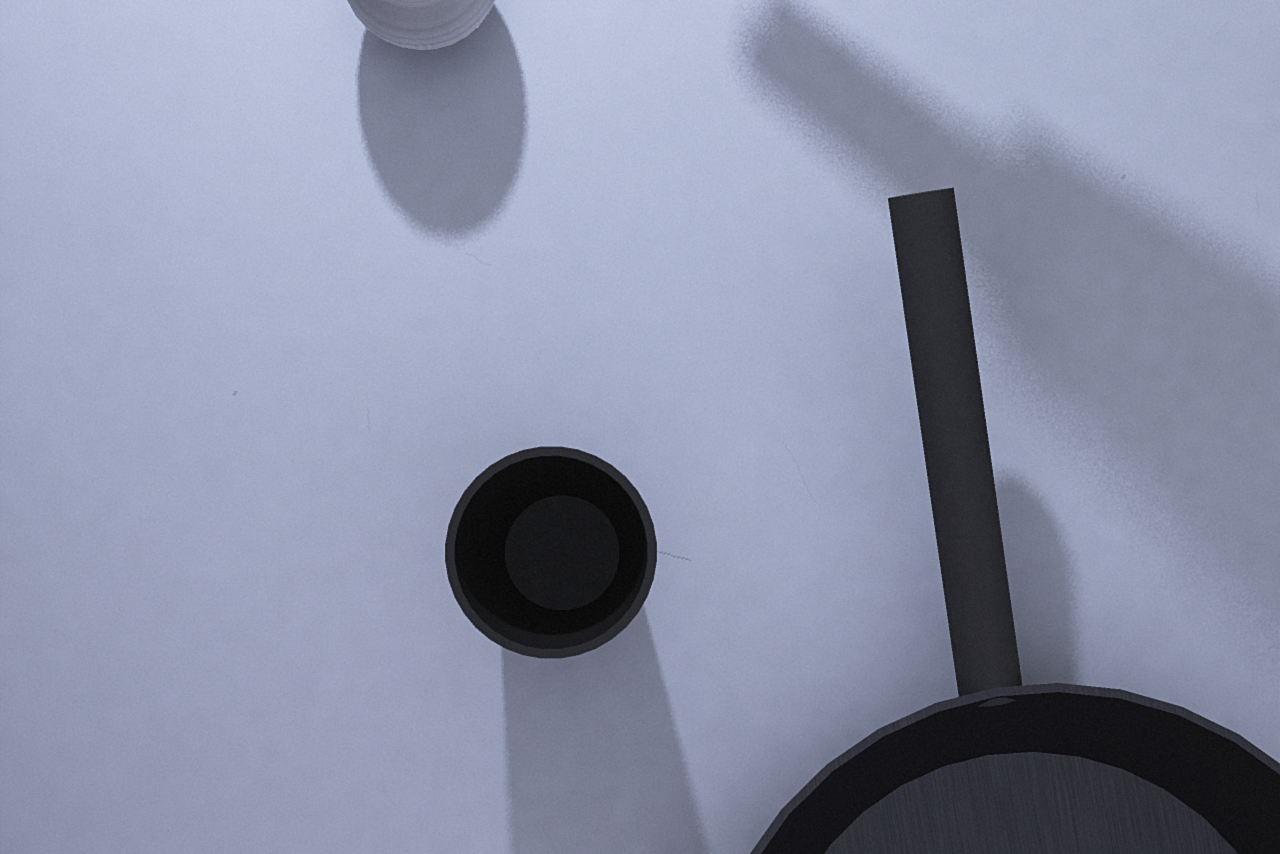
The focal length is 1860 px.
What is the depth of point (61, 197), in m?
0.679
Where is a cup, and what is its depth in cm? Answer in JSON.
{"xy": [551, 552], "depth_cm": 66.5}
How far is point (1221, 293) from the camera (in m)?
0.675
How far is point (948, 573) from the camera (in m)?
0.622
